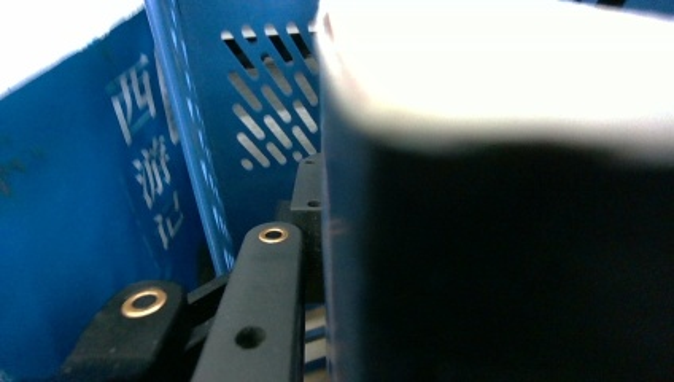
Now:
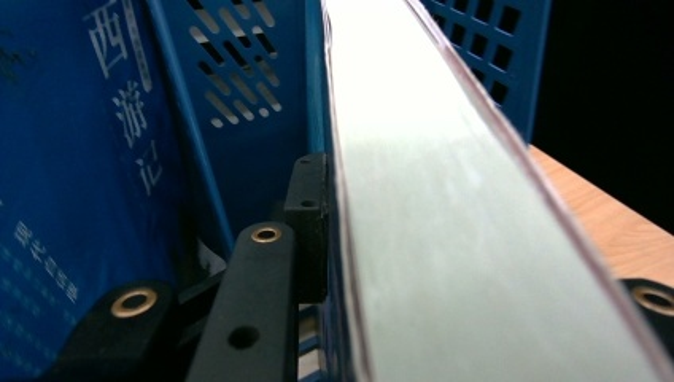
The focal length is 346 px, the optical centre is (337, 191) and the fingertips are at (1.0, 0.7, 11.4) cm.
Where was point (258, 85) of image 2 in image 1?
[294, 130]
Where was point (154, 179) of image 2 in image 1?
[174, 229]
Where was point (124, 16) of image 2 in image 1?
[156, 70]
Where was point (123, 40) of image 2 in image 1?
[151, 96]
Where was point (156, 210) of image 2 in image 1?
[172, 264]
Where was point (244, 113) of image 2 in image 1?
[276, 157]
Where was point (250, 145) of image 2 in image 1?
[279, 188]
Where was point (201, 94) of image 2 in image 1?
[232, 135]
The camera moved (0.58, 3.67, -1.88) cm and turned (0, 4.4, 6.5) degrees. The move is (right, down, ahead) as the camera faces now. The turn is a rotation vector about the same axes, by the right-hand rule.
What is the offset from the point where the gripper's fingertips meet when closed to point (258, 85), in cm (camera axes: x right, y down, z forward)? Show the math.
Match in image 1: (294, 130)
Lens distortion: small
With the camera's turn undone = (294, 130) rotated by (0, -4.4, -6.5) degrees = (260, 136)
Parallax in y = 136 - 85 = 51 px
Pixels from centre = 136 - 191 = -55 px
Depth = (focal length * move down - pixels from centre * move ahead) / parallax = (346 * 3.67 - (-55) * (-1.88)) / 51 = (1269.82 - 103.4) / 51 = 1166.42 / 51 = 22.9 cm
Right of the camera = (x - centre x) * depth / focal length = (258 - 337) * 22.9 / 346 = -5.2 cm
Down from the camera = (y - centre y) * depth / focal length = (85 - 191) * 22.9 / 346 = -7.0 cm
Offset = (right, down, depth) - fingertips = (-5.2, -7.0, 22.9) - (1.0, 0.7, 11.4) = (-6.2, -7.7, 11.5) cm
Between the fingers? no
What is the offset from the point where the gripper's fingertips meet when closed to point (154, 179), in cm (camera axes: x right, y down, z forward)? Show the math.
Match in image 1: (174, 229)
Lens distortion: small
With the camera's turn undone = (174, 229) rotated by (0, -4.4, -6.5) degrees = (146, 251)
Parallax in y = 251 - 179 = 72 px
Pixels from centre = 251 - 191 = 60 px
Depth = (focal length * move down - pixels from centre * move ahead) / parallax = (346 * 3.67 - 60 * (-1.88)) / 72 = (1269.82 - (-112.8)) / 72 = 1382.62 / 72 = 19.2 cm
Right of the camera = (x - centre x) * depth / focal length = (154 - 337) * 19.2 / 346 = -10.2 cm
Down from the camera = (y - centre y) * depth / focal length = (179 - 191) * 19.2 / 346 = -0.7 cm
Offset = (right, down, depth) - fingertips = (-10.2, -0.7, 19.2) - (1.0, 0.7, 11.4) = (-11.2, -1.4, 7.8) cm
Between the fingers? no
